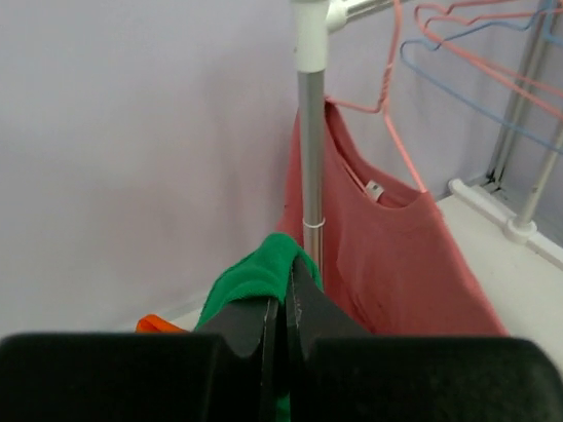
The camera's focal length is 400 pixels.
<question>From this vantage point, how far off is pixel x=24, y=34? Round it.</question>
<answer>17 inches.</answer>
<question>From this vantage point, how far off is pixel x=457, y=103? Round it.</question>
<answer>31 inches.</answer>
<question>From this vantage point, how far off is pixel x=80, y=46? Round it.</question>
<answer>18 inches.</answer>
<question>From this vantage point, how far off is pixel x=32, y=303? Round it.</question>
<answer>26 inches.</answer>
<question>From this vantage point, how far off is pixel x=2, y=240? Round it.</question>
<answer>22 inches.</answer>
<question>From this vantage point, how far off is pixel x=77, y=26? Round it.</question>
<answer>18 inches.</answer>
